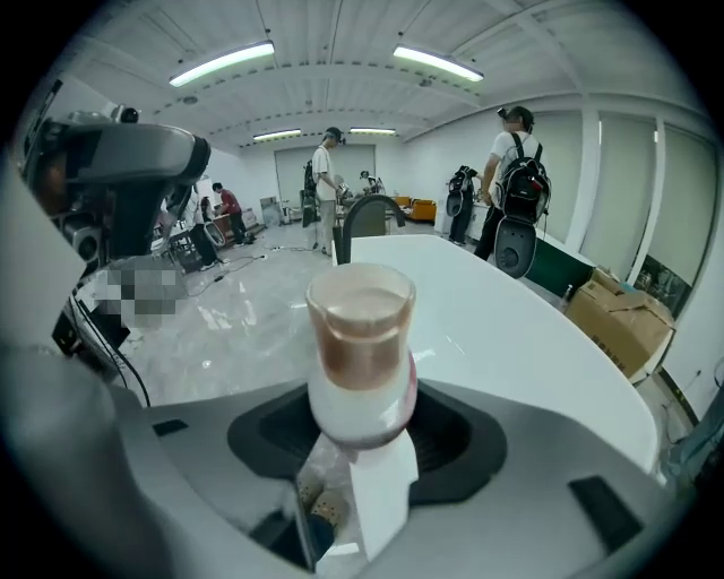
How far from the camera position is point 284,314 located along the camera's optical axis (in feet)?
4.58

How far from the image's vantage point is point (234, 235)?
10.953 feet

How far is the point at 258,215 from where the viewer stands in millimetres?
5133

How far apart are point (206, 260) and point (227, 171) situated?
4.14 metres

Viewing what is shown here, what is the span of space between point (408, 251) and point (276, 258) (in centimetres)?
227.1

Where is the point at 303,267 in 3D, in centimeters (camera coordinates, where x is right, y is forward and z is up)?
(-82.9, 222.6, 36.2)

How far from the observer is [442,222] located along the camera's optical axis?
11.869 ft

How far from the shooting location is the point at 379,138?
14.611 feet

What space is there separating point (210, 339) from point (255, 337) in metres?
0.43

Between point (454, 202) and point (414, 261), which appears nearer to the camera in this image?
point (414, 261)

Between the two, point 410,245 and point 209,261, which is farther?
point 209,261

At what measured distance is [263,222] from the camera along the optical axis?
530.8 centimetres

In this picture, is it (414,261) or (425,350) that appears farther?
(414,261)

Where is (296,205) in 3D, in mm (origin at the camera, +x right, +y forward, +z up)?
(-2368, 5335, 3102)

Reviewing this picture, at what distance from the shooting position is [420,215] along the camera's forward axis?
181.86 inches

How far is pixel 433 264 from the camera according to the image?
3.585ft

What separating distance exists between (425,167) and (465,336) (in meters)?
5.40

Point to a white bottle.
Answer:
(360, 338)
